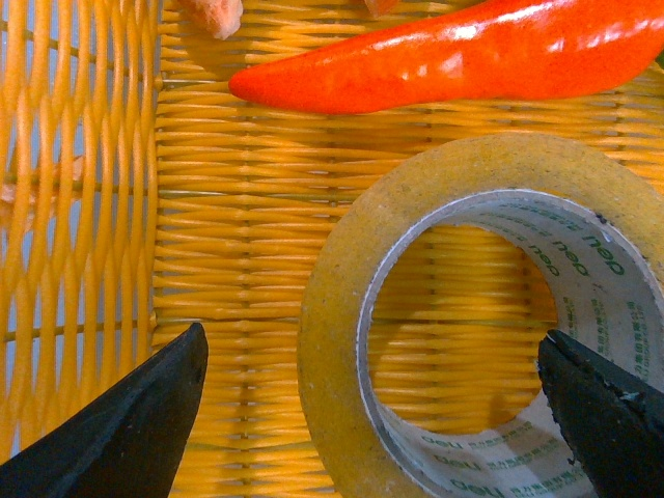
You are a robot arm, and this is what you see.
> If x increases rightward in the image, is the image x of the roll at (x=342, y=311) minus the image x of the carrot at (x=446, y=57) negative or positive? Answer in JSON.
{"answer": "negative"}
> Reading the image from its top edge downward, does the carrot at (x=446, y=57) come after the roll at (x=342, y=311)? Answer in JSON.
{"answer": "no"}
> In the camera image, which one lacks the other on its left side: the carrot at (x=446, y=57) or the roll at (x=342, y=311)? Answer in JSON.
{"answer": "the roll"}
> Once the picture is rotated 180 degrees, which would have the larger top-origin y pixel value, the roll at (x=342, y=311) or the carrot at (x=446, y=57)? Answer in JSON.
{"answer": "the carrot"}
